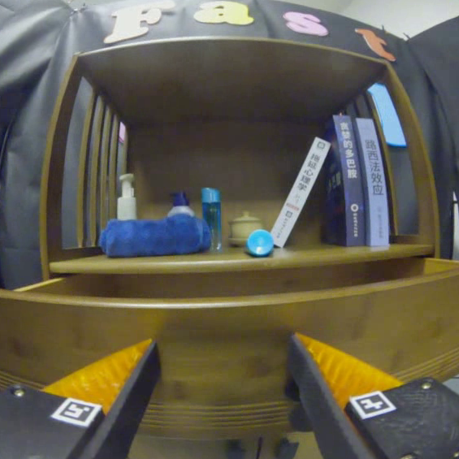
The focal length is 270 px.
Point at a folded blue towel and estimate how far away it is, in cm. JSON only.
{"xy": [153, 236], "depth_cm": 38.7}
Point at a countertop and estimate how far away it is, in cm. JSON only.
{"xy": [345, 253], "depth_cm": 31.8}
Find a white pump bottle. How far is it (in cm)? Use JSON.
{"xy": [126, 198], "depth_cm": 53.8}
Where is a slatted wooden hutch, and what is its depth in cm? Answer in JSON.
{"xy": [85, 168], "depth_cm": 38.8}
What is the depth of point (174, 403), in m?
0.149
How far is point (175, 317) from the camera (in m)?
0.146
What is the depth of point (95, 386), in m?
0.088
